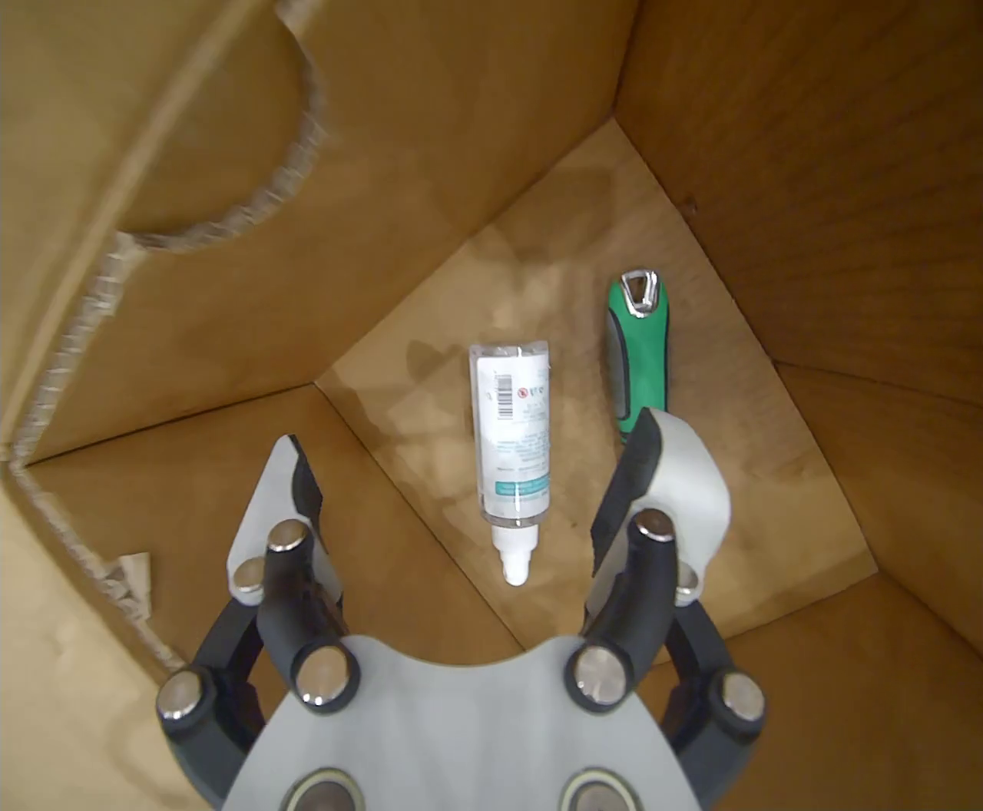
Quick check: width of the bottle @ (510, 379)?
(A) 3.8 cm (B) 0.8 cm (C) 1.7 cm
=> (A) 3.8 cm
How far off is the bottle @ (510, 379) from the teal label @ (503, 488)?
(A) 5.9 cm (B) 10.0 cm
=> (A) 5.9 cm
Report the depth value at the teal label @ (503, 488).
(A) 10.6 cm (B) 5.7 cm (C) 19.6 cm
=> (C) 19.6 cm
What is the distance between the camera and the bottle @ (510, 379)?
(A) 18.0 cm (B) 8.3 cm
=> (A) 18.0 cm
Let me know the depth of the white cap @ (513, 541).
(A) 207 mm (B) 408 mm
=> (A) 207 mm
